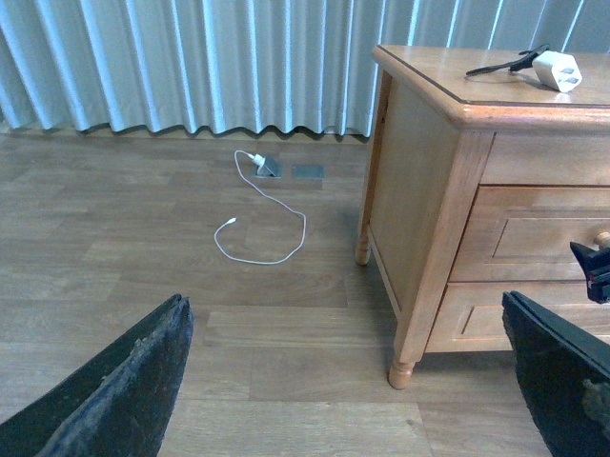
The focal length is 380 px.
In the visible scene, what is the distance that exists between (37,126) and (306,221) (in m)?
1.559

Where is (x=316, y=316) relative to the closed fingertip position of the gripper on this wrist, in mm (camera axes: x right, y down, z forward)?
(17, 167, 748)

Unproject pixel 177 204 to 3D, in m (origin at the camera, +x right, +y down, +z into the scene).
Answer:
(-0.424, -0.098, 1.270)

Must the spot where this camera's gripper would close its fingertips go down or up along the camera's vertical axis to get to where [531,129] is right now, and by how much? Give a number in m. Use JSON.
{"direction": "up", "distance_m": 0.127}

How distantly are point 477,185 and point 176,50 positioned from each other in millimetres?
1523

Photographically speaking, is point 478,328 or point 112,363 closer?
point 112,363

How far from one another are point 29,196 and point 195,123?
77.1 centimetres

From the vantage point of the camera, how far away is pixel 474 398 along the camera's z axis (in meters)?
0.681

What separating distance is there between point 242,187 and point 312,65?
0.684 m

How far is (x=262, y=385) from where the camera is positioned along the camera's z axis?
70.0 centimetres

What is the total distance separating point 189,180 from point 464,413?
3.838 ft

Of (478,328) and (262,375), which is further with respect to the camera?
(262,375)

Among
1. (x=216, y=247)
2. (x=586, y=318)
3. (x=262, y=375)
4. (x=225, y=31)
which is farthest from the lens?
(x=225, y=31)

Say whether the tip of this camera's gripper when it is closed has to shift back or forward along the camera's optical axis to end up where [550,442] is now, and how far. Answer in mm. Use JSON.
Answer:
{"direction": "back", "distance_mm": 19}

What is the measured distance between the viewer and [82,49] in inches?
62.76

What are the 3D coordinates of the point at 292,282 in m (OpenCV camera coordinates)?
(-0.031, 0.121, 0.947)

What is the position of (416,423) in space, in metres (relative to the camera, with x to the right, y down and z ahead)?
(0.189, 0.323, 0.642)

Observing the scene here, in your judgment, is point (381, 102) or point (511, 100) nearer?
point (511, 100)

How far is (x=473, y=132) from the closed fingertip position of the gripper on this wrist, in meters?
0.362

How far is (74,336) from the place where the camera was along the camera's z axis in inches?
30.96

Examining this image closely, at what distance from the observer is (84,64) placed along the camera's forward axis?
64.28 inches

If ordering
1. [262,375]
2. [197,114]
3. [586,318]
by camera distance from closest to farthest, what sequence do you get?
[586,318]
[262,375]
[197,114]

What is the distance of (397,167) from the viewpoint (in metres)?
0.661

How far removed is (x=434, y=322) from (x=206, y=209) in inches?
34.15

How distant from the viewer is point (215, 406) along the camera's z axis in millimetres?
663

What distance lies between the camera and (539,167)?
0.433 metres

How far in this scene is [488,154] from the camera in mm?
418
